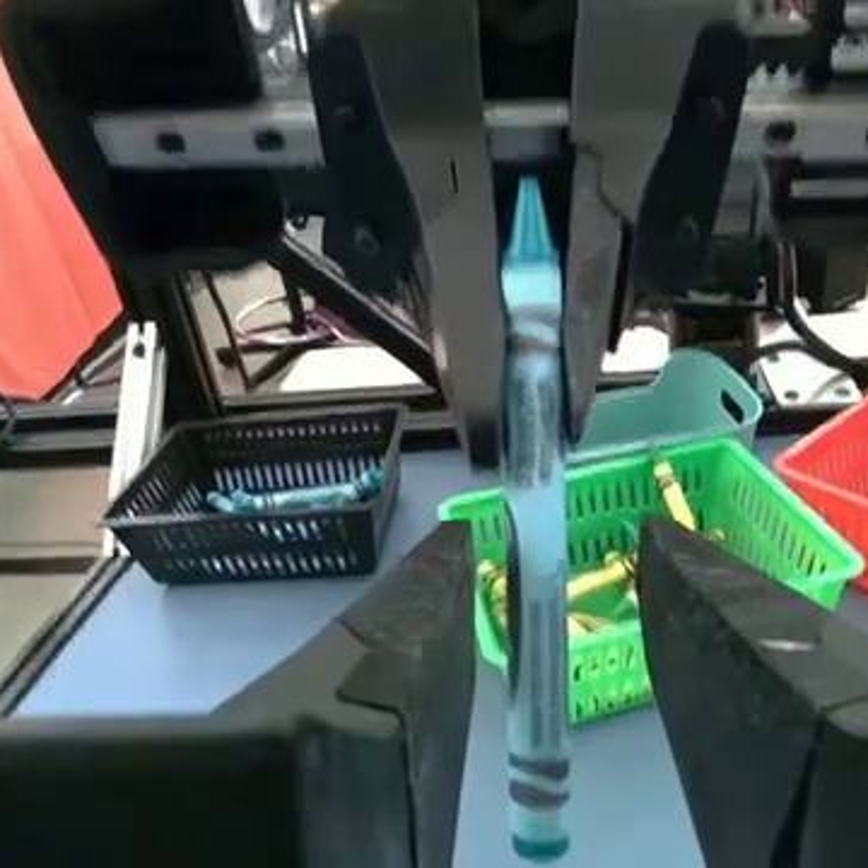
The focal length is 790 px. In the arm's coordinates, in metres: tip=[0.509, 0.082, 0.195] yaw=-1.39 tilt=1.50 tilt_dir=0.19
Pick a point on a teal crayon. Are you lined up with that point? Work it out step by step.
Teal crayon: at (529, 601)
Going straight down, the gripper lands at: (554, 563)
Gap right in the picture ~ -0.004 m
Gap up in the picture ~ 0.000 m
Picture right, in the arm's axes = (cos(yaw), sin(yaw)) = (cos(-1.39), sin(-1.39)) = (0.180, -0.984)
Picture up, in the arm's axes = (-sin(yaw), cos(yaw)) = (0.984, 0.180)
Move = gap right * picture right + gap up * picture up = -0.004 * (0.180, -0.984) + 0.000 * (0.984, 0.180) = (-0.001, 0.004) m
Target = tip + move = (0.509, 0.082) + (-0.001, 0.004) = (0.508, 0.086) m
Length of the move = sqrt((-0.001)**2 + 0.004**2) = 0.004 m
Lined up (within 0.02 m)? 0.004 < 0.02, so yes
